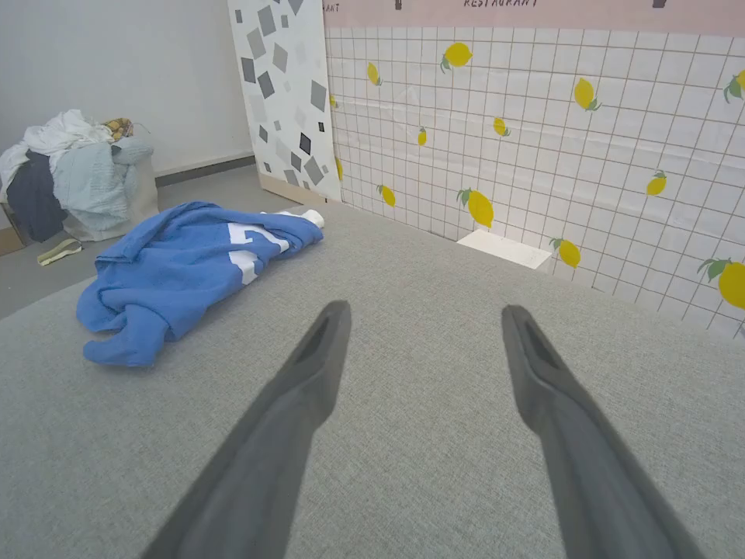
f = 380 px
The physical length of the garment at <41, 214> comes to roughly 8.7 inches.
